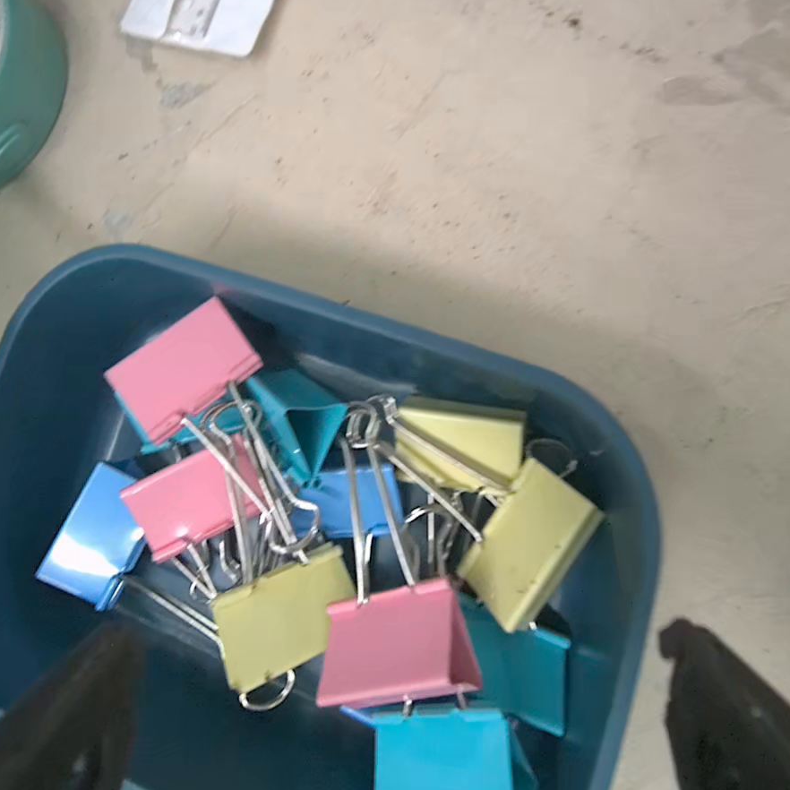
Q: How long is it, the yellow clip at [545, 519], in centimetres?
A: About 5.2 cm.
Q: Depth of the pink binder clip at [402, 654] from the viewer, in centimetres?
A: About 20.3 cm.
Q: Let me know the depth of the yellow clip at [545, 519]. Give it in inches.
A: About 8.8 in.
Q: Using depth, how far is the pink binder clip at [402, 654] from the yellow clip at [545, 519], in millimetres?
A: About 67 mm.
